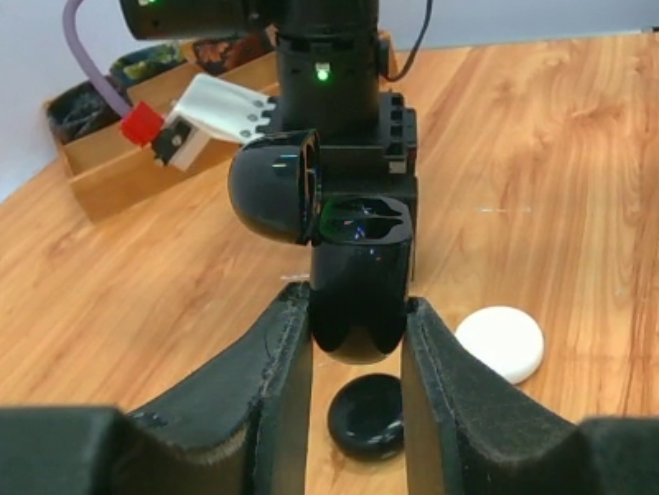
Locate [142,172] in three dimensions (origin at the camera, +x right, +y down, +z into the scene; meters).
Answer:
(-0.174, -0.070, 0.608)

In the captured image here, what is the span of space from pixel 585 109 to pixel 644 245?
0.182m

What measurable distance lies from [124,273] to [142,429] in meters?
0.516

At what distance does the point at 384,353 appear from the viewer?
13.1 cm

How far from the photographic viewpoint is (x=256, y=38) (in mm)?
691

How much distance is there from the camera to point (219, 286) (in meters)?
0.483

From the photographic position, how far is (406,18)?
0.809 m

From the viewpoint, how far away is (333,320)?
12.7 centimetres

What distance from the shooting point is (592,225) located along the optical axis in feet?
1.381

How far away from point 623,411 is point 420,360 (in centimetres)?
25.9

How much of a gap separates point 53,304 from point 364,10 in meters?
0.360

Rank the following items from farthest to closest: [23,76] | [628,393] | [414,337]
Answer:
[23,76] → [628,393] → [414,337]

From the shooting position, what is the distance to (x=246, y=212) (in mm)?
128

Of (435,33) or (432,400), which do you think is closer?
(432,400)

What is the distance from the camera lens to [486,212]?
0.464 m

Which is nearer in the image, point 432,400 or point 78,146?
point 432,400

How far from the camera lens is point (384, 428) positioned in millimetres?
323

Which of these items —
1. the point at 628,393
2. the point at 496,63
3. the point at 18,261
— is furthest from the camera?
the point at 496,63

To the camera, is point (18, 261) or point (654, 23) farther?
point (654, 23)

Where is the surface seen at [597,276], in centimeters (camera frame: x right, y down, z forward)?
(16.3, 1.8, 38.4)

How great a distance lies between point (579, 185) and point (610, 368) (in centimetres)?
16.8

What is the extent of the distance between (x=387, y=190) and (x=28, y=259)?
394mm

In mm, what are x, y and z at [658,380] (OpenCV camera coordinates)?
(166, 67, 318)
